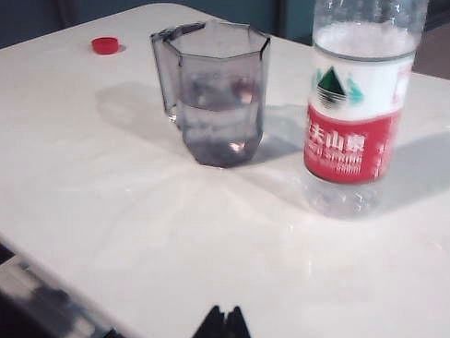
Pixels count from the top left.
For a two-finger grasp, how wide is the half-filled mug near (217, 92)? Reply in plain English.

The half-filled mug near (217, 92): about 0.089 metres.

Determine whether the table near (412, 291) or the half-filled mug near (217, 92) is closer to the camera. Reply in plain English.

Pretty sure it's the table.

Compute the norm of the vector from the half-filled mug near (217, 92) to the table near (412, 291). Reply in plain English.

Close to 0.190 metres.

